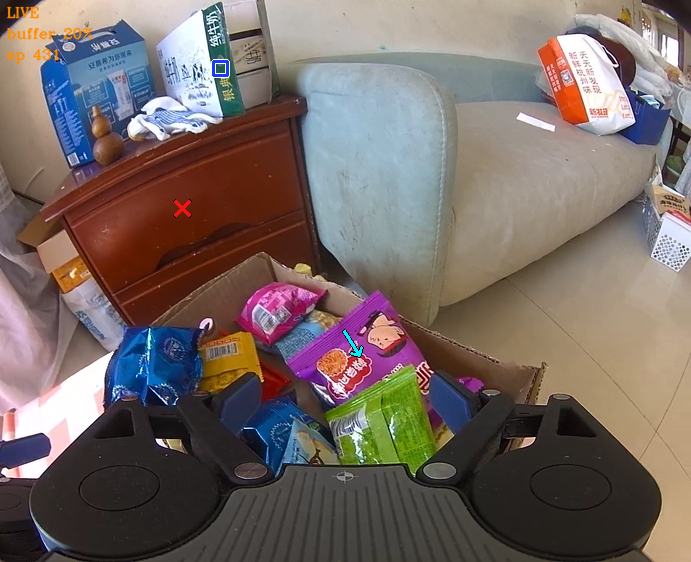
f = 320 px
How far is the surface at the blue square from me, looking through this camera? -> 36.5cm
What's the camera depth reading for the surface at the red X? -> 49.2cm
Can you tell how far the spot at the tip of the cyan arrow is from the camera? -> 22.4cm
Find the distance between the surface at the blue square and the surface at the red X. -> 24.5cm
